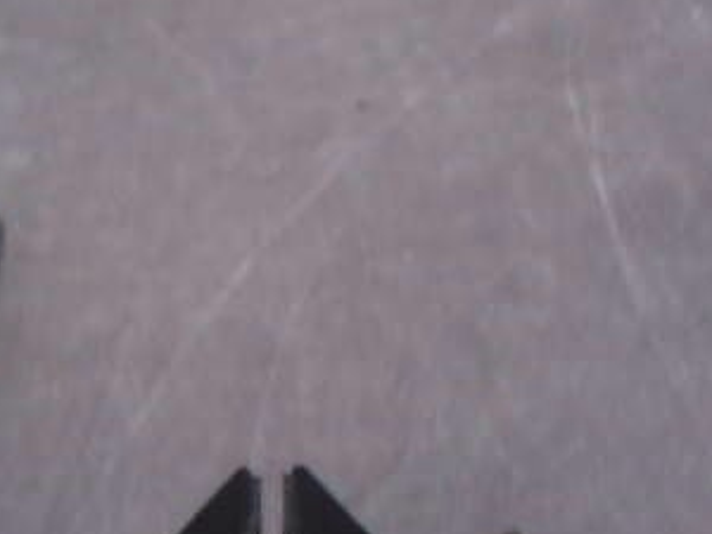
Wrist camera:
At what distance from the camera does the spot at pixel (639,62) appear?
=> It's about 516 mm away.
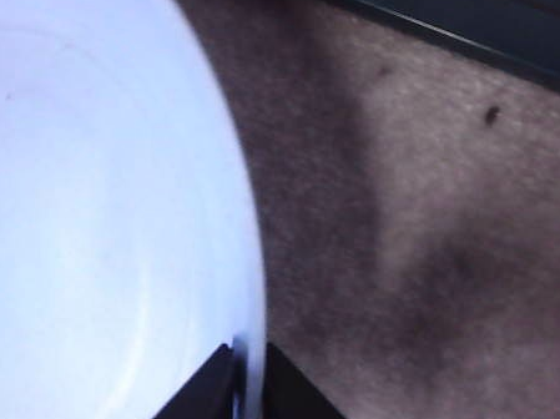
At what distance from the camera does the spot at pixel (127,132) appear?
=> It's about 138 mm away.
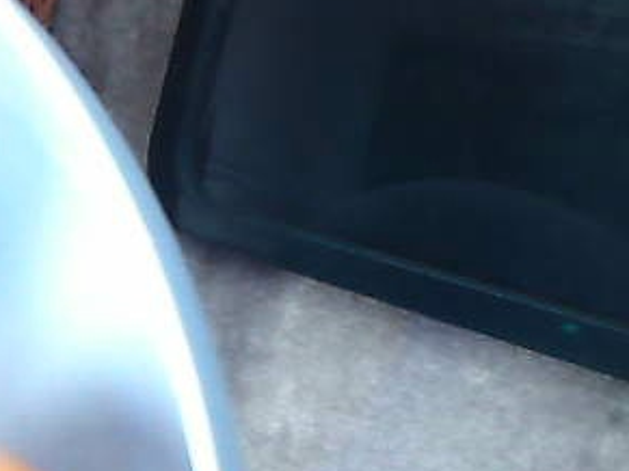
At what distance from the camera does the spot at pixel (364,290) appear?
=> It's about 238 mm away.
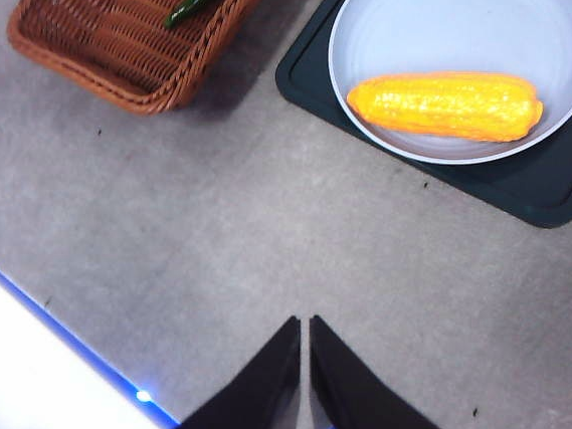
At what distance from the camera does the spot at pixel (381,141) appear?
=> It's about 342 mm away.
